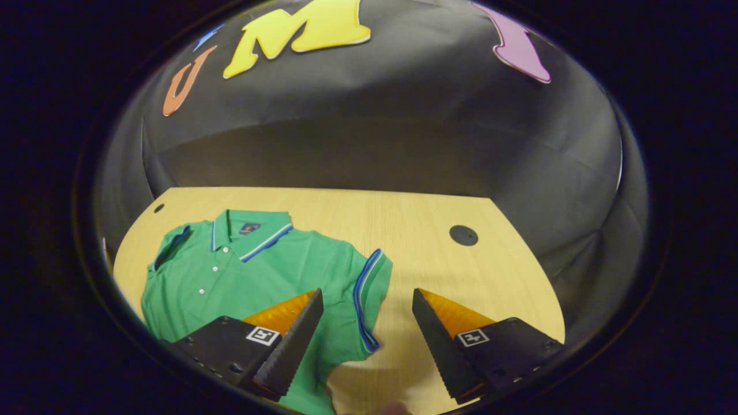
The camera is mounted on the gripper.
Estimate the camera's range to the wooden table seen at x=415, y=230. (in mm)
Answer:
295
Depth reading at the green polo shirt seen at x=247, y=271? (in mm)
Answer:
194
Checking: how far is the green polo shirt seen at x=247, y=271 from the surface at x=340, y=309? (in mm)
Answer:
136
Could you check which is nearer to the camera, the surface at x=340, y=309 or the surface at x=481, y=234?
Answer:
surface at x=340, y=309
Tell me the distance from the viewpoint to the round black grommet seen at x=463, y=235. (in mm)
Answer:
284
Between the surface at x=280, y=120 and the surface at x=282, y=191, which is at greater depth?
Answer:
surface at x=282, y=191
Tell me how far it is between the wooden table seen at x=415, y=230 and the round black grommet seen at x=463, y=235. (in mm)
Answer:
85
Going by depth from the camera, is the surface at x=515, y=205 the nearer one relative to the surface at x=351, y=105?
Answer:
no
